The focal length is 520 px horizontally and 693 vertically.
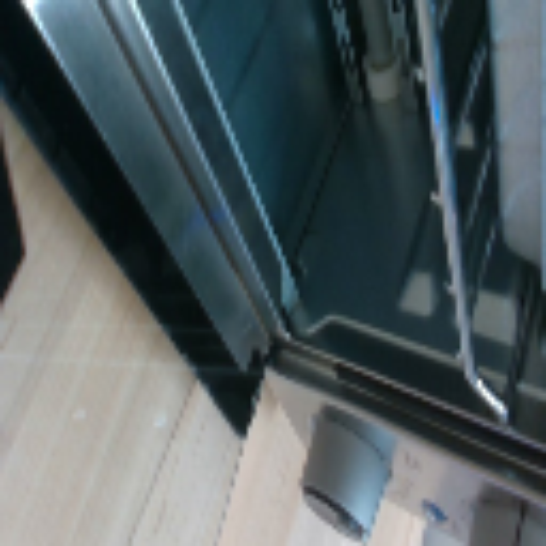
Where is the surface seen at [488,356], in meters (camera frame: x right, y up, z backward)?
(0.068, -0.020, -0.169)

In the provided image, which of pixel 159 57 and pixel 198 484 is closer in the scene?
pixel 159 57

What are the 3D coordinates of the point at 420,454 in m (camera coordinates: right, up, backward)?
(0.051, -0.047, -0.184)

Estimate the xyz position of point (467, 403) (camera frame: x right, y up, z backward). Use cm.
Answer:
(6.1, -3.1, -16.8)

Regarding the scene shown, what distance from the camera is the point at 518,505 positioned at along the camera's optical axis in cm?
16.8

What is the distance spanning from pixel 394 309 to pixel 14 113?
0.424 ft

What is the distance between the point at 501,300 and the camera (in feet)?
0.571

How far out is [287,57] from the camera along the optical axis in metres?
0.195

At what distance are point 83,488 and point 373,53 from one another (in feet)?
0.555

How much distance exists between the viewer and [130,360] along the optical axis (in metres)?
0.177

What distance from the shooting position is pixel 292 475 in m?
0.292

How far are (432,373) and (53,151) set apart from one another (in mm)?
125

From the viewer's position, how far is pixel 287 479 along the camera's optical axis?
288 millimetres

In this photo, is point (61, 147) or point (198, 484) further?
point (198, 484)

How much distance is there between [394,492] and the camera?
22.4 cm

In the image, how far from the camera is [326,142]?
0.744 ft

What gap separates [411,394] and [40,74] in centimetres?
13.3

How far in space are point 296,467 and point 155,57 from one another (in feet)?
0.677

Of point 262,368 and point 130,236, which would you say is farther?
point 262,368

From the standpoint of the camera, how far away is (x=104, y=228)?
0.134m

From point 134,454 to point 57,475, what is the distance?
0.030 m
